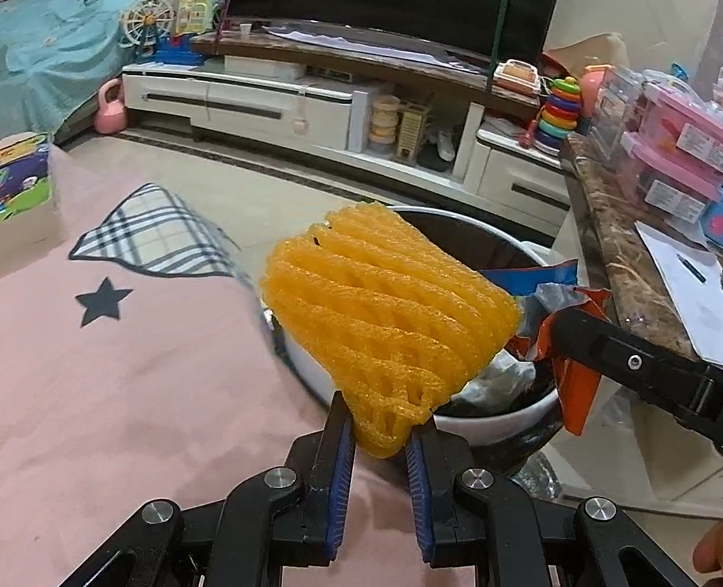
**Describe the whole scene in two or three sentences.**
A black gripper is working in a lived-in room, with an open bin holding wrappers just ahead of it. A pink cover is spread out on the left, and a cluttered counter with plastic containers and paper stands on the right. Along the back is a low white cabinet with drawers, with a large dark screen above it and colourful toys around it.

**The spot at (329,89) closer than 270 cm to the lens? (yes/no)**
yes

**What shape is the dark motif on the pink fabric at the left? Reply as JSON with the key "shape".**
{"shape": "five-pointed star"}

**Taking the pink cloth seen at (87,381) as the reference, how far behind it is the spot at (163,258) in depth?**
The depth of the spot at (163,258) exceeds that of the pink cloth seen at (87,381) by 8.3 cm.

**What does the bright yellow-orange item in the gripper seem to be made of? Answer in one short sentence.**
It seems to be made of soft plastic foam netting.

